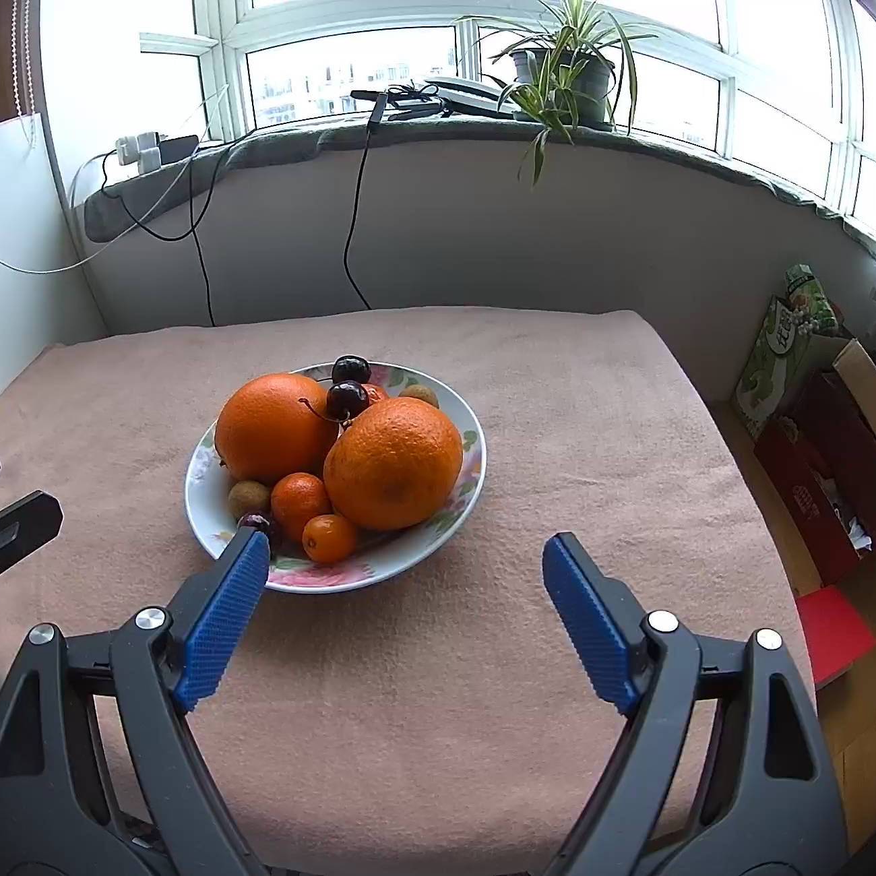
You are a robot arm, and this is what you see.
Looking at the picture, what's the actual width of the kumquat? around 2.7 cm
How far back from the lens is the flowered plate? around 19.0 cm
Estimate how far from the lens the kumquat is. around 18.9 cm
